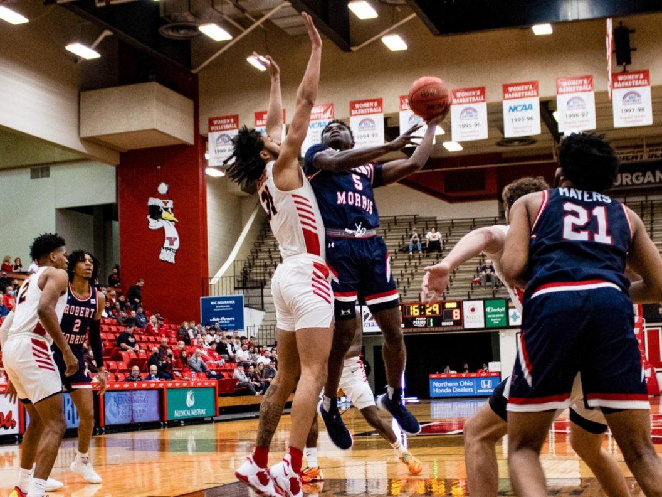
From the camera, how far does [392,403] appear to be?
19.1 feet

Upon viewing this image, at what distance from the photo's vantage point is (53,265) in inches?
245

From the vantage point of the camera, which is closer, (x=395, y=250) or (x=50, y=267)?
(x=50, y=267)

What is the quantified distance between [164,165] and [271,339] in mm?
6118

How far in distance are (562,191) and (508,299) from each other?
21633 millimetres

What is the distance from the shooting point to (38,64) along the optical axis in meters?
22.4

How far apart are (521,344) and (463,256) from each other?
0.47 m

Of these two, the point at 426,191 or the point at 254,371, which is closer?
the point at 254,371

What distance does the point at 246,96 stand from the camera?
80.4 ft

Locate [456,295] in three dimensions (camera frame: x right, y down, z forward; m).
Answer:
(3.86, 1.46, 27.03)

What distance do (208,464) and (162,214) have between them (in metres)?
18.8

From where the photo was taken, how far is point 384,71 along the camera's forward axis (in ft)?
76.0

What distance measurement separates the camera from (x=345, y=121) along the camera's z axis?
23.5 m

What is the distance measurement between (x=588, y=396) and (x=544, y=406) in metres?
0.17

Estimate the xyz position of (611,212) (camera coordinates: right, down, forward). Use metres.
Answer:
(1.07, -0.14, 3.34)

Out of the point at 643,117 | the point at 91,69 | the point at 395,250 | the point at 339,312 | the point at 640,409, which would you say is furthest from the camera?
the point at 395,250

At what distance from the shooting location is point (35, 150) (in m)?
27.1

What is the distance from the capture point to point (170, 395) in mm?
15629

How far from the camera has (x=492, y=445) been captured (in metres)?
3.73

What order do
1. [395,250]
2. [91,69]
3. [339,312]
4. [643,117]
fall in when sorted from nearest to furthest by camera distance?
[339,312] < [643,117] < [91,69] < [395,250]

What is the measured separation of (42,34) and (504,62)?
38.7 feet

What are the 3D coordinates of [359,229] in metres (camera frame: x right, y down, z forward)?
(0.18, -0.12, 5.45)
